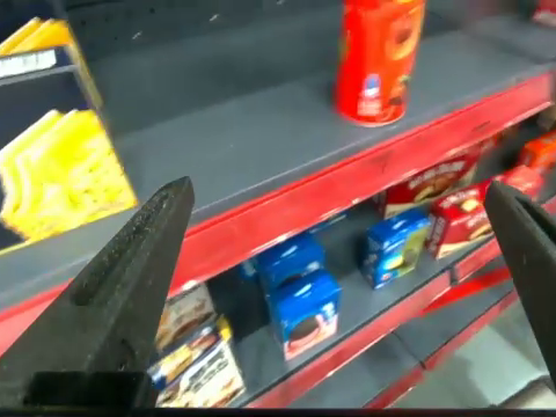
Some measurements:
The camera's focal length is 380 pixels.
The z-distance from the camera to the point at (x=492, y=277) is 1102 mm.
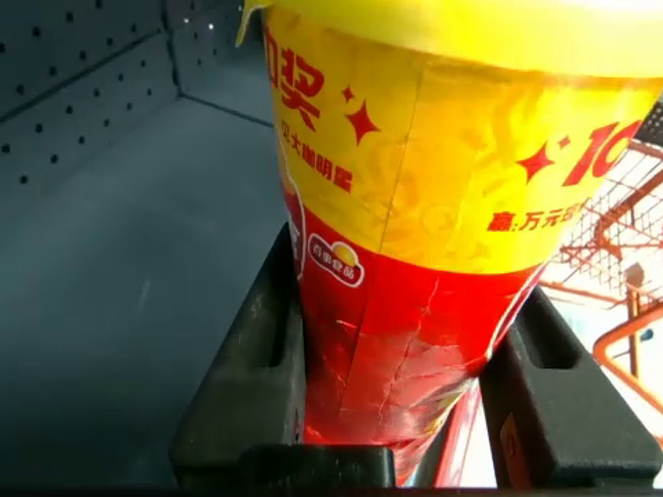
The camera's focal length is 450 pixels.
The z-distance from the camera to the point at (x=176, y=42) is 377 mm.
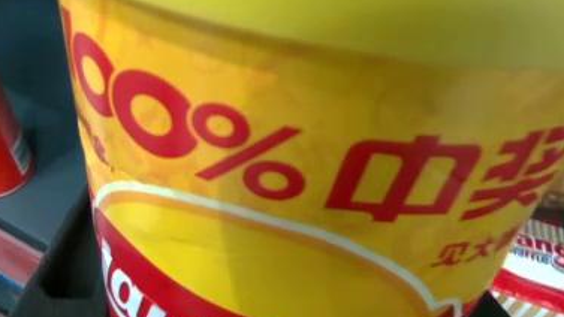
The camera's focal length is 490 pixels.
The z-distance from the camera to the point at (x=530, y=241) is 249 mm.
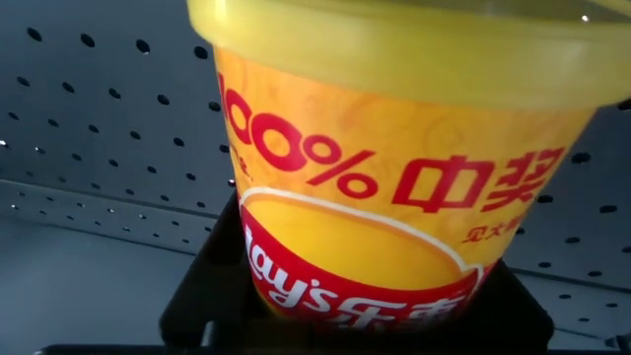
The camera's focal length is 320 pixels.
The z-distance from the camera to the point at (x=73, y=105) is 171 mm.
